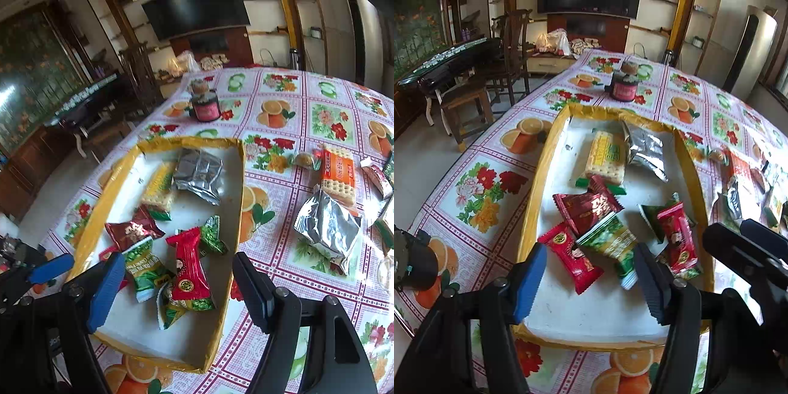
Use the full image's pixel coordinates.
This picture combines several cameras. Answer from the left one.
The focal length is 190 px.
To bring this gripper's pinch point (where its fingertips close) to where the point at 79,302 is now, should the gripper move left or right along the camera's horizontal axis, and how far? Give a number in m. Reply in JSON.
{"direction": "left", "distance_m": 0.038}

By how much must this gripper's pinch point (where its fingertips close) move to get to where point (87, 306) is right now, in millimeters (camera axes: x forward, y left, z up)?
(-68, 33, -4)

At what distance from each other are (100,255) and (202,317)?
0.156 m

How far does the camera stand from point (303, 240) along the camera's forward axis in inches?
7.29

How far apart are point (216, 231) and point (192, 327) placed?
0.106 m

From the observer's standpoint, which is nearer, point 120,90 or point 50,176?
point 120,90

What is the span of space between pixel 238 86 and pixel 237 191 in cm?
33.0

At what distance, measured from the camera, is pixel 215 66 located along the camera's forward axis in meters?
1.814

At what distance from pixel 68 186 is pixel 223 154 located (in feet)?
6.737

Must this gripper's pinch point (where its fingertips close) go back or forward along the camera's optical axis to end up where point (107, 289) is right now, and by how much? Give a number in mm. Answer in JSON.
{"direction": "back", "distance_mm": 51}

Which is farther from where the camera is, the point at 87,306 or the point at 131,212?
the point at 131,212

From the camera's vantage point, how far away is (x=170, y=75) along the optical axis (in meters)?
2.072

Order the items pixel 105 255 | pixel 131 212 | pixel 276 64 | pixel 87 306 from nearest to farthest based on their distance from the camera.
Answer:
pixel 87 306 → pixel 105 255 → pixel 131 212 → pixel 276 64

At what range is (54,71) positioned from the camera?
1.724m

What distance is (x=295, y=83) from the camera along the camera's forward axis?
13.28 inches

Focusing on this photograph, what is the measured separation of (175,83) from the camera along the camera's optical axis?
1.979 m

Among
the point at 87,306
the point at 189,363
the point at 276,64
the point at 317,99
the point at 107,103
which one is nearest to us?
the point at 87,306

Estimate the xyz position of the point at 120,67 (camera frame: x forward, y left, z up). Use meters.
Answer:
(2.376, 1.208, 2.188)

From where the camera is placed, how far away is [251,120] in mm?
347

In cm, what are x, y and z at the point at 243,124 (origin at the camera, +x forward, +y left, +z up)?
(34.3, -9.4, 14.2)

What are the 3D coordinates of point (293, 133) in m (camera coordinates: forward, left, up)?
(0.296, -0.178, 0.115)

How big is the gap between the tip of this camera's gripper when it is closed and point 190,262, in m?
0.037

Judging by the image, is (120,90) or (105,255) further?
(120,90)

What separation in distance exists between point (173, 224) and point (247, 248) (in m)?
0.098

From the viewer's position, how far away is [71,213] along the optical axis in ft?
0.971

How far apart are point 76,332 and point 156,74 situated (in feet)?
9.503

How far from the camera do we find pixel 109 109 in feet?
5.506
